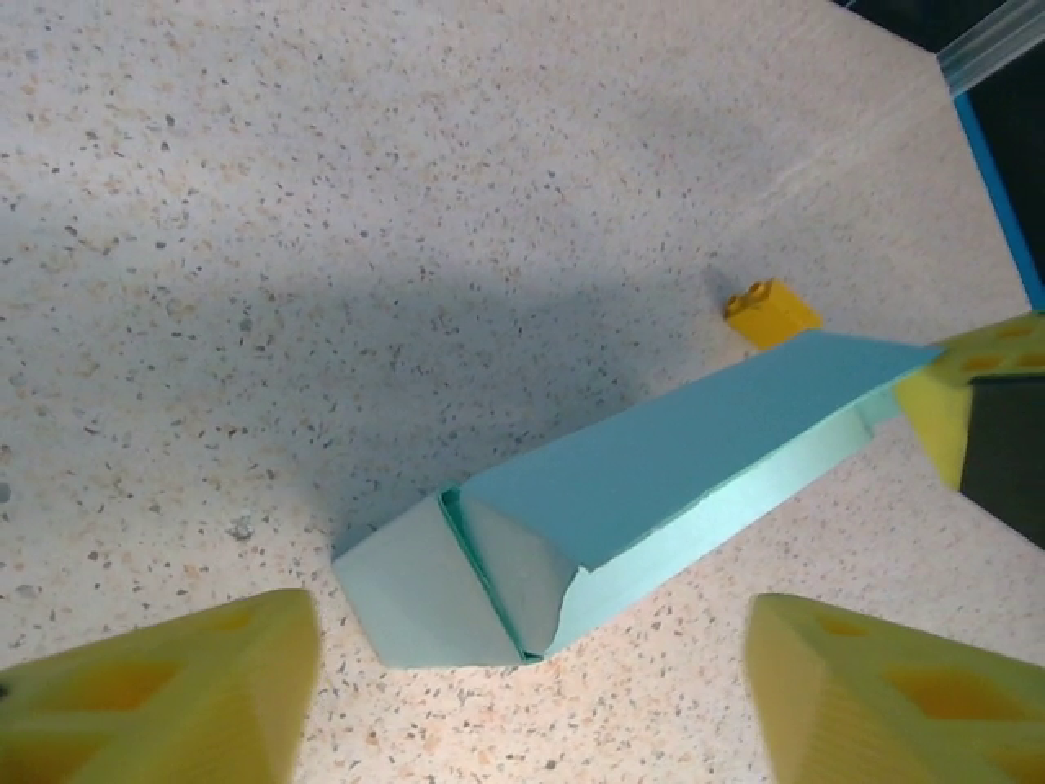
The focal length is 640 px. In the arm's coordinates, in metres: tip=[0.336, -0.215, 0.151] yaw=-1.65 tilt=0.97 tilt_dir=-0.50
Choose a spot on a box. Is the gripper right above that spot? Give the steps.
Box: at (653, 482)
Spot straight below the gripper: (313, 635)
Gap right in the picture ≈ 0.040 m
Gap up in the picture ≈ 0.030 m
Picture right, in the arm's axes = (cos(yaw), sin(yaw)) = (cos(-1.65), sin(-1.65)) = (-0.079, -0.997)
Picture up, in the arm's axes = (-sin(yaw), cos(yaw)) = (0.997, -0.079)
Move = gap right * picture right + gap up * picture up = 0.040 * (-0.079, -0.997) + 0.030 * (0.997, -0.079) = (0.027, -0.042) m
Goal = tip + move = (0.336, -0.215) + (0.027, -0.042) = (0.363, -0.257) m
Distance to move = sqrt(0.027^2 + (-0.042)^2) = 0.050 m
Lined up (within 0.02 m)? 0.050 >= 0.02, so no
